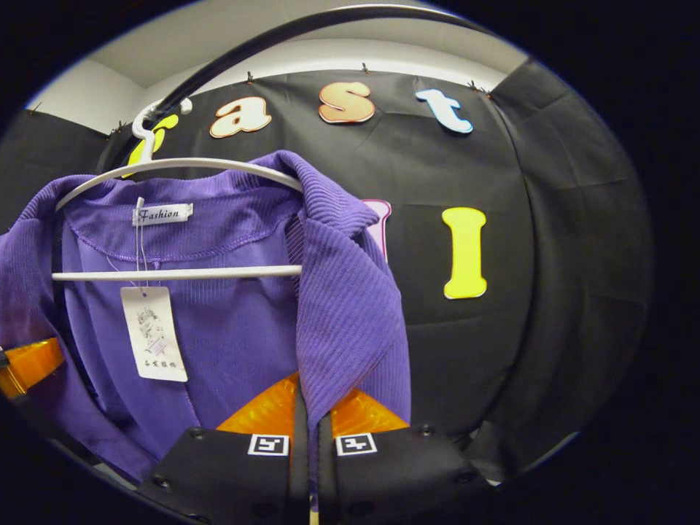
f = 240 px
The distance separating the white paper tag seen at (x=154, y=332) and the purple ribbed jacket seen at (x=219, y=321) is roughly 2.3in.
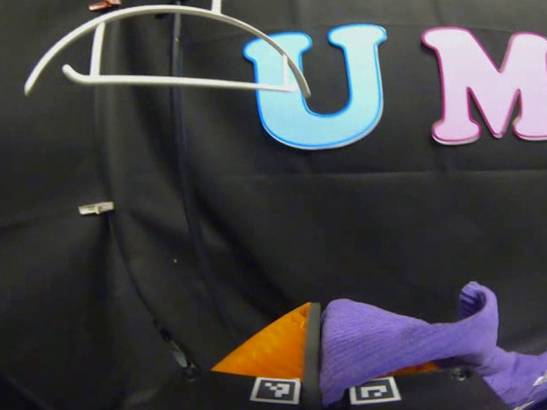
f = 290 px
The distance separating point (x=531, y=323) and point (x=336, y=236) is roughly 29.8in.
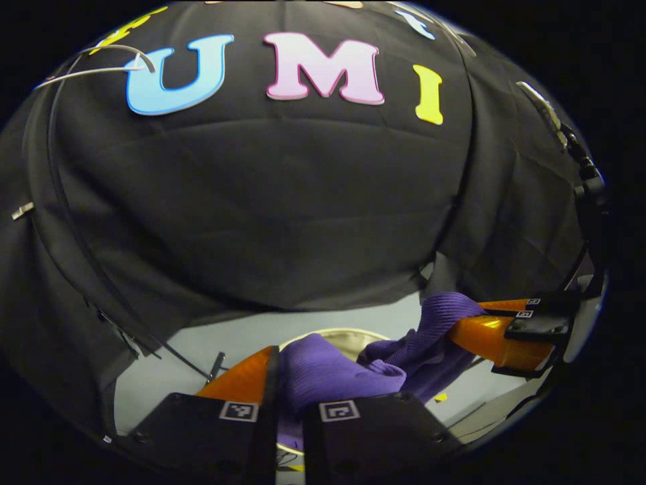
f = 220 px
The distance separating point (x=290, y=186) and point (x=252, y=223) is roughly 6.2in.
